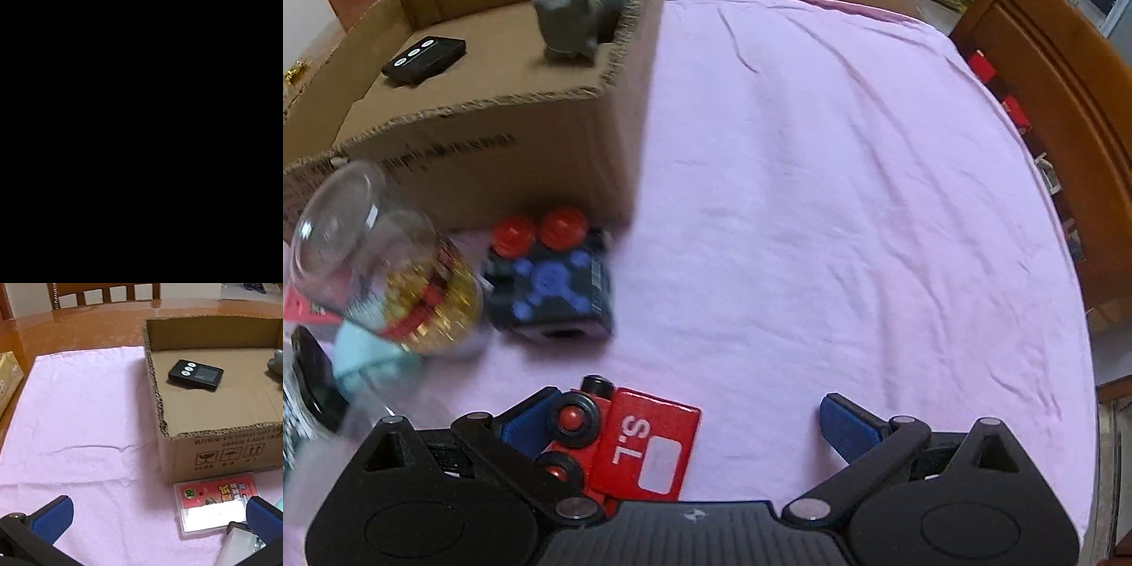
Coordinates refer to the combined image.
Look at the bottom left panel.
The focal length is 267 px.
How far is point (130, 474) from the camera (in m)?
0.277
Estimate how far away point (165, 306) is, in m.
0.580
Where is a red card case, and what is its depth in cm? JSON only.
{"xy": [215, 504], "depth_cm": 24.2}
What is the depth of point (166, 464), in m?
0.239
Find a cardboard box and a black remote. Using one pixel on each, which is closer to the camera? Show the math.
Cardboard box: pixel (270, 442), depth ≈ 23.6 cm
Black remote: pixel (196, 374), depth ≈ 34.8 cm
Compare the depths: 23.6 < 34.8
Answer: cardboard box
